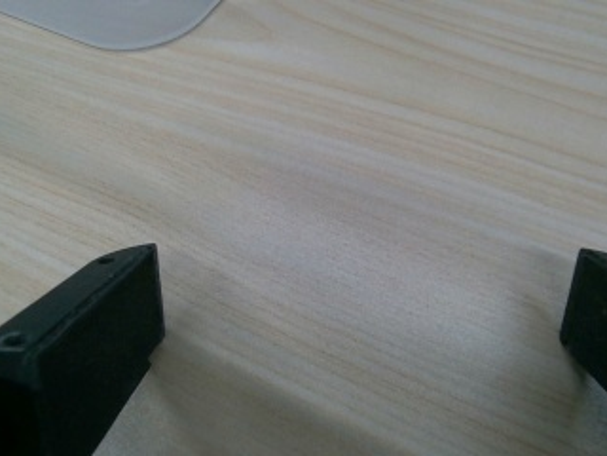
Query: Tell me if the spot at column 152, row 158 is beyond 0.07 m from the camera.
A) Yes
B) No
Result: A
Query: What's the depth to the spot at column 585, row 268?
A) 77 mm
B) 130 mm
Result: A
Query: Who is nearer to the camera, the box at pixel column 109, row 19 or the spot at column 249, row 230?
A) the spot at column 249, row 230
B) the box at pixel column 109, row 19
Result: A
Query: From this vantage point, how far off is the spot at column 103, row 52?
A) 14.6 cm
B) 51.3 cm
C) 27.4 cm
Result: A
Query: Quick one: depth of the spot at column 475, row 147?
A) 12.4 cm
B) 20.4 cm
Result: A
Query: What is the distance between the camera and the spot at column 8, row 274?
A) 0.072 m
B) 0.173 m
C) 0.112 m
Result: C
